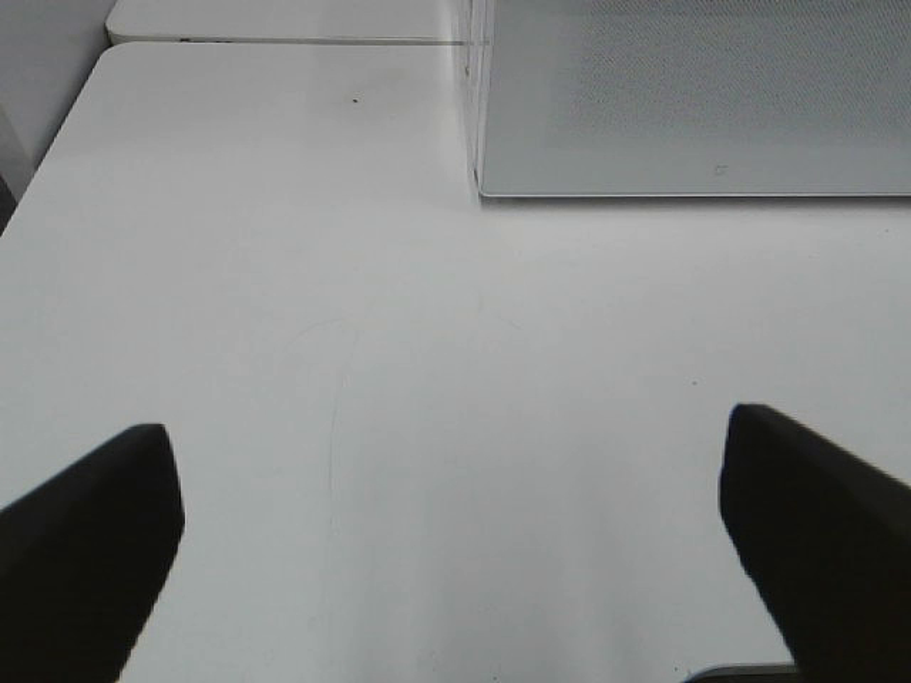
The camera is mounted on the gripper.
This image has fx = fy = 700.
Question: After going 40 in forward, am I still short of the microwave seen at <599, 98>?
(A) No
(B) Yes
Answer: A

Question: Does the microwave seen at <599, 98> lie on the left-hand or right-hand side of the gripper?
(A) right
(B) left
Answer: A

